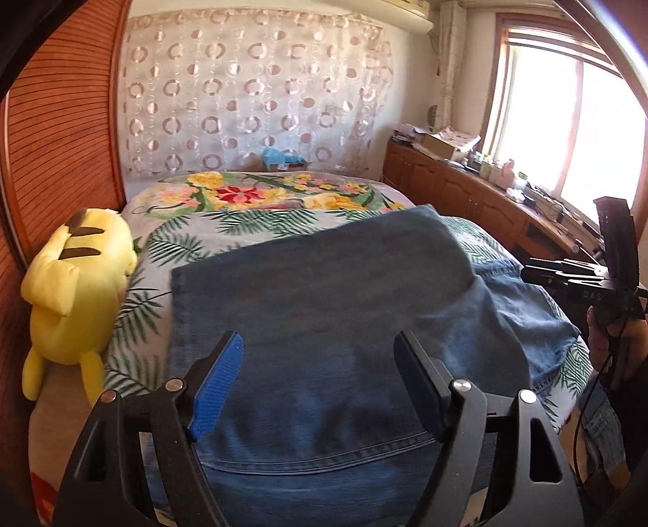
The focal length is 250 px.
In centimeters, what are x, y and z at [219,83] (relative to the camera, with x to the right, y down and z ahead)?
(-70.4, -136.0, 130.8)

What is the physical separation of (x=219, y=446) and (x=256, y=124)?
6.508 ft

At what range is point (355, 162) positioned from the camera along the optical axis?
79.09 inches

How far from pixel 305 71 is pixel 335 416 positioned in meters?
2.061

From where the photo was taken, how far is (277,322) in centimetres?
18.7

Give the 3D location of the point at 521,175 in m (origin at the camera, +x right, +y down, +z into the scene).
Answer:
(1.339, -0.646, 1.148)

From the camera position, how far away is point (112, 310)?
0.372m

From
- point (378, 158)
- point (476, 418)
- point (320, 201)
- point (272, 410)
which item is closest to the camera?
point (476, 418)

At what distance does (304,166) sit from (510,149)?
1.623 metres

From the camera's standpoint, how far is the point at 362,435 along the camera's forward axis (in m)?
0.129

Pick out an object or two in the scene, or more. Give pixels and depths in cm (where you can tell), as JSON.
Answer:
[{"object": "bed", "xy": [243, 231], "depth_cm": 33.1}, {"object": "yellow plush toy", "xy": [76, 300]}, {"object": "blue jeans", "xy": [324, 307], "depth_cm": 19.5}]

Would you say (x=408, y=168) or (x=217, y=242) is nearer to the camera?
(x=217, y=242)

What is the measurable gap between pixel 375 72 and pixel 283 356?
2229mm

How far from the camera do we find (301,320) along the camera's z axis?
0.620 feet

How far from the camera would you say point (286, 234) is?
34.2 cm

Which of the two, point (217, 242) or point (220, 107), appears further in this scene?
point (220, 107)

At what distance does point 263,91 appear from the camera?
1460mm

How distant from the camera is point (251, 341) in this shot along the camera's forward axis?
0.175 m
